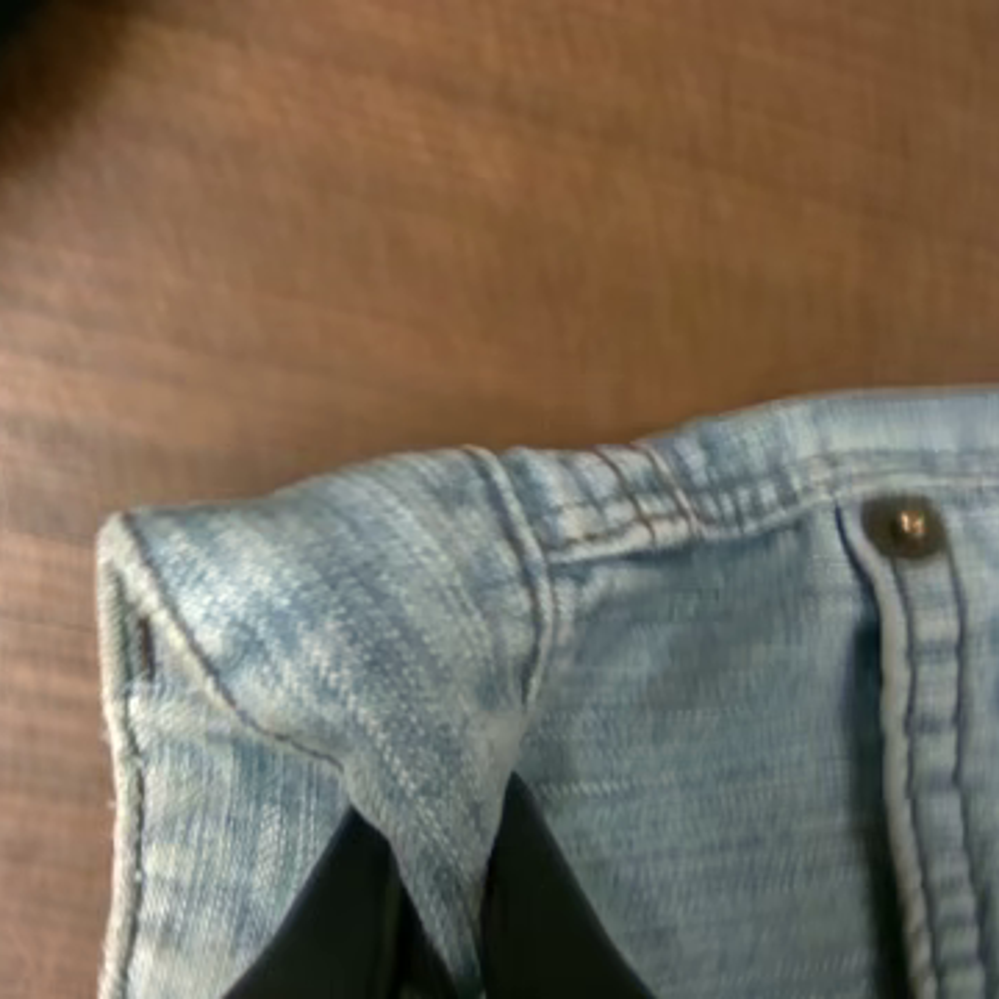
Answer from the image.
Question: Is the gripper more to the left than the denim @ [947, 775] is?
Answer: Yep

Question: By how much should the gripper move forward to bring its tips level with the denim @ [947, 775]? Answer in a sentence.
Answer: Ignoring sideways offset, the denim @ [947, 775] is ahead of the fingertips along the gripper's pointing direction by 0.02 metres.

